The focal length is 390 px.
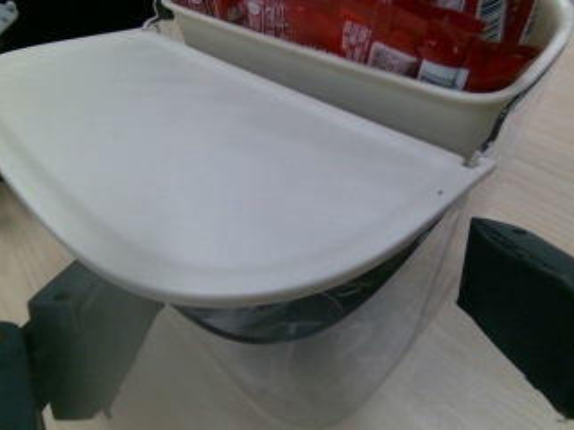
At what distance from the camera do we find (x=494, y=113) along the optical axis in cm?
9.9

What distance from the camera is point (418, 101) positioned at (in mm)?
109

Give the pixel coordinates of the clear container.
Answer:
(329,359)

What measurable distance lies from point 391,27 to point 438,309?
0.151m

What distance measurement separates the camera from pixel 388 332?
5.70 inches

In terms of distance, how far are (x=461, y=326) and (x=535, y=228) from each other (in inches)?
3.20

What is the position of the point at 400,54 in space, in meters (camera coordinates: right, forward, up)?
(0.031, 0.108, 0.044)

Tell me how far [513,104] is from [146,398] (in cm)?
20.2

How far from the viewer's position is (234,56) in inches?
5.99

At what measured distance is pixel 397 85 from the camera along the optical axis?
109mm

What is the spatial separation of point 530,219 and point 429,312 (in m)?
0.091

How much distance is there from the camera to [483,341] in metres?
0.194

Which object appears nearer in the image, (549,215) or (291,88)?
(291,88)

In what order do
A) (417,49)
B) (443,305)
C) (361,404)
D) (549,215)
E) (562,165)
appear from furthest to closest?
(562,165) > (549,215) > (443,305) > (361,404) > (417,49)

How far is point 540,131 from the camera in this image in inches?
11.12

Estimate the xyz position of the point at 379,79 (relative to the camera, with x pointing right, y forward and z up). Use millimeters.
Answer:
(27, 113, 39)

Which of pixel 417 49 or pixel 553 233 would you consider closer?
pixel 417 49

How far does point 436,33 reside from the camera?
98mm
